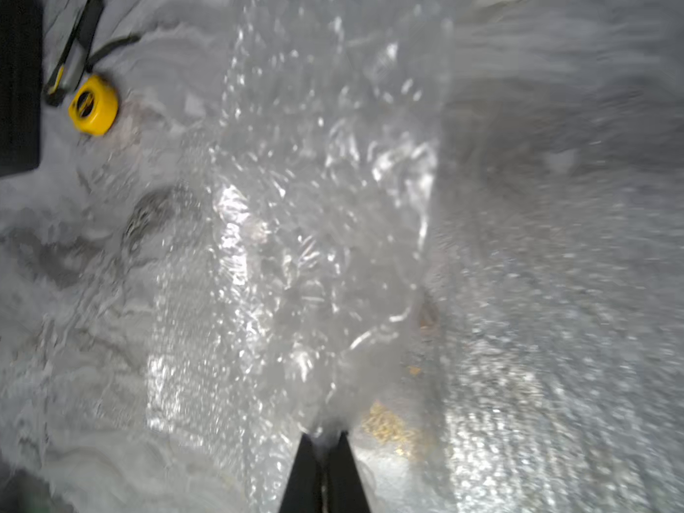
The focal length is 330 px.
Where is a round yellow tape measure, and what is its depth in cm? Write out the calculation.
Pixel: (93, 108)
Edge pixels: (80, 131), (109, 84)
Apparent size = √((109 - 80)² + (131 - 84)²) = 55 px
Actual size ≈ 6.2 cm
Depth = focal length × actual size / apparent size = 330 × 6.2 / 55 = 37.2 cm
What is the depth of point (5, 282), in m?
0.47
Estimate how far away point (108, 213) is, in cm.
40.3
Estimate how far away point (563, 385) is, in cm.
23.8
